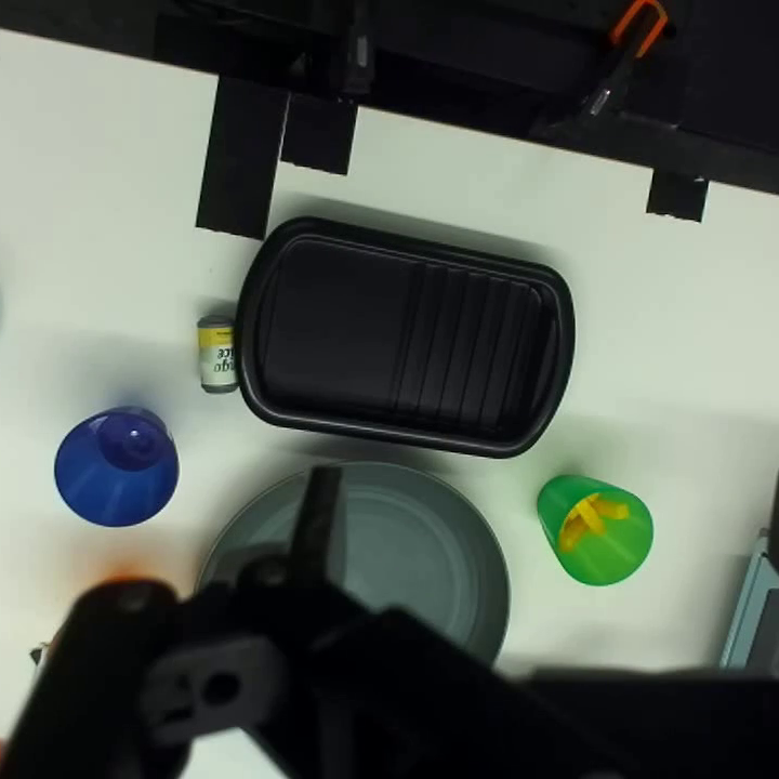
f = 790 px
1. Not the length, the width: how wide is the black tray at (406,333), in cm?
About 15.2cm.
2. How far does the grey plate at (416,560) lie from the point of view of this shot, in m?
About 0.655m.
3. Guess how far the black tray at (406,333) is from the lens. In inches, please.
About 24.4in.
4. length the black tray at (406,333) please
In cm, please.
About 25.8cm.
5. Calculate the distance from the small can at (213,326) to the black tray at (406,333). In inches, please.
About 5.8in.
